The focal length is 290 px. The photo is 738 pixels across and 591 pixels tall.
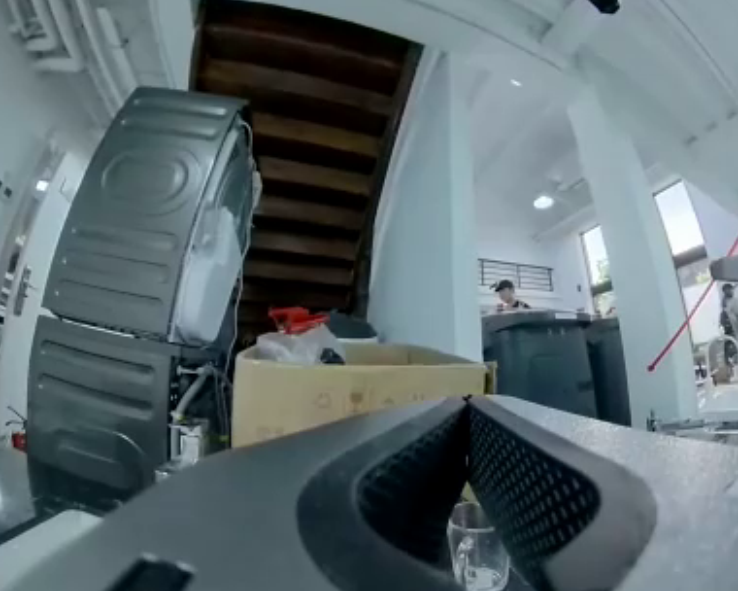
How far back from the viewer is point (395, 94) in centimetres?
154.9

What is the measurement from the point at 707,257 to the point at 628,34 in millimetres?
5232

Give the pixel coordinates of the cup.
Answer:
(474, 549)

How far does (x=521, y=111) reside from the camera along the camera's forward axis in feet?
9.005

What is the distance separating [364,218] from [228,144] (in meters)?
1.260

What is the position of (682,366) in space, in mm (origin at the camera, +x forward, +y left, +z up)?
(765, -1231, -370)

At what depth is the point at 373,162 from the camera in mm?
1878

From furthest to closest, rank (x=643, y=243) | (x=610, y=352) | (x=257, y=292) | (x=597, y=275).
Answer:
1. (x=597, y=275)
2. (x=257, y=292)
3. (x=610, y=352)
4. (x=643, y=243)

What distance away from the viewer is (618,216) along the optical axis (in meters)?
1.020

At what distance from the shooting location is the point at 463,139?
1.076 metres

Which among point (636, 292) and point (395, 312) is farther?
point (395, 312)

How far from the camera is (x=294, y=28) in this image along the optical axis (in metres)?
1.337

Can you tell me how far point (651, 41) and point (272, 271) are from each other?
3227mm

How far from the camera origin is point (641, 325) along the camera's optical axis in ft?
3.026

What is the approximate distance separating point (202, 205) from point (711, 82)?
3.137 m

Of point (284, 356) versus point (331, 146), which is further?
point (331, 146)

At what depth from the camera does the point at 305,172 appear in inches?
75.90

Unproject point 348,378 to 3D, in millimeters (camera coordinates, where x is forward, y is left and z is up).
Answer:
(587, 42, -158)
